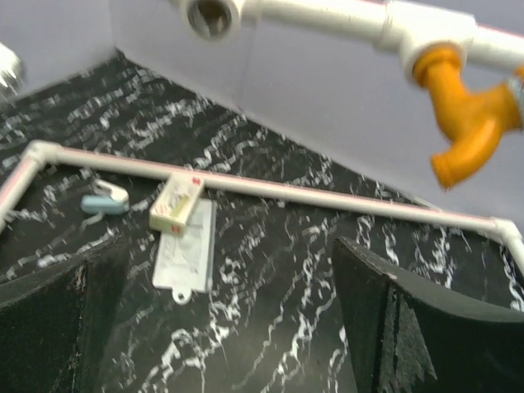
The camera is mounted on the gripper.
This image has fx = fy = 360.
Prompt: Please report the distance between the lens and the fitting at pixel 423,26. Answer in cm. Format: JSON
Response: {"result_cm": 24}

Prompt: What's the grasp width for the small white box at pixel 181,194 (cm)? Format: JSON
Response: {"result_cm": 6}

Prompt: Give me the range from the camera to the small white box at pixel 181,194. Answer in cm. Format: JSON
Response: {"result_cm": 57}

